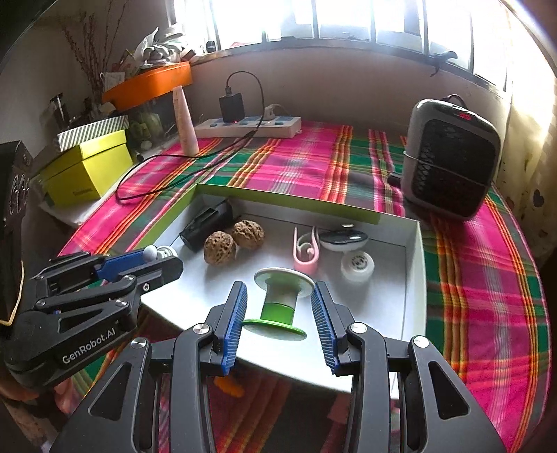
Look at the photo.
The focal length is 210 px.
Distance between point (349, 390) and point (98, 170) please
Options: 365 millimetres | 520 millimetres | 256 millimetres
520 millimetres
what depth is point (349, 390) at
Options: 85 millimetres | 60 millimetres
85 millimetres
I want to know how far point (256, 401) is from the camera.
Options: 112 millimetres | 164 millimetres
112 millimetres
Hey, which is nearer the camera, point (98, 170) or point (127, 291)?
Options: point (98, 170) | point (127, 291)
point (127, 291)
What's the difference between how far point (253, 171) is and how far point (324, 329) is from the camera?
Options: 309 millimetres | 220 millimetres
220 millimetres
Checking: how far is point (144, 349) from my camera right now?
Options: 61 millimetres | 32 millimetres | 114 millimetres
61 millimetres
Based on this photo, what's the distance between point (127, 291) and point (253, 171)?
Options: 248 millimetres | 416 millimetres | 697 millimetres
248 millimetres
